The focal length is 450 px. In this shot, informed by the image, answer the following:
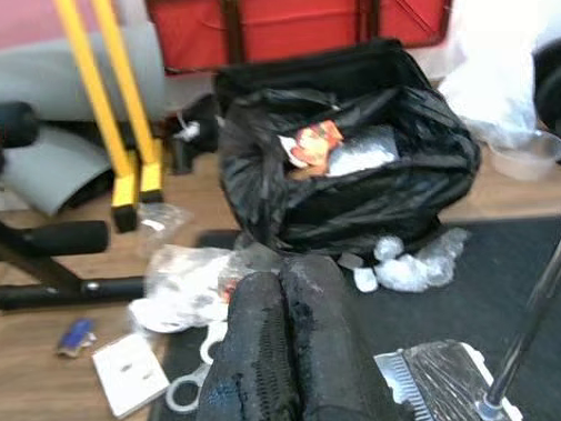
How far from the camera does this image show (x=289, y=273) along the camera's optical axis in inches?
3.19

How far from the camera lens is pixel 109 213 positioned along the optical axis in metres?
1.180

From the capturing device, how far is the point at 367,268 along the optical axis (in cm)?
91.1

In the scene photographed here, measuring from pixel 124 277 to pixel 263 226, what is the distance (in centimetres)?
37.2

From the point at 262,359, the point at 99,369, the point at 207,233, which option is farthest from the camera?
the point at 207,233

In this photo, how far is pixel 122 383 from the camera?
0.753m

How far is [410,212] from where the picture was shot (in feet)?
2.860

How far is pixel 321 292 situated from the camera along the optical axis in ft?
0.252

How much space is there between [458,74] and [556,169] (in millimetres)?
369

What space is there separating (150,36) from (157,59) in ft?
0.223

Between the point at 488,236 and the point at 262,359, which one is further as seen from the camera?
the point at 488,236

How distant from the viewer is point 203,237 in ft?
3.490

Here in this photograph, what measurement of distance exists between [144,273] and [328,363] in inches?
38.18

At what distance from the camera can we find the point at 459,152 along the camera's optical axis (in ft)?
2.893

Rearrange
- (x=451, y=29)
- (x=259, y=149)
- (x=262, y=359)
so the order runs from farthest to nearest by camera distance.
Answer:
(x=451, y=29)
(x=259, y=149)
(x=262, y=359)

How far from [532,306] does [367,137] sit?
61.1 centimetres

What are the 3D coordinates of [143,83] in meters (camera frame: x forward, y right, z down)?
(1.158, -0.356, -0.334)

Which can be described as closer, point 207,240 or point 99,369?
point 99,369

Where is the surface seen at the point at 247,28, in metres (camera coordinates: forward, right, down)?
(1.288, -0.094, -0.530)

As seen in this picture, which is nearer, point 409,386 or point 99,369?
point 409,386

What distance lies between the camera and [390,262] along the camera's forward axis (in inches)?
34.25

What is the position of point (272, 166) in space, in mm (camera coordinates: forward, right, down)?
(855, -12, -85)

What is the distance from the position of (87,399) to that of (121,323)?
0.157 meters
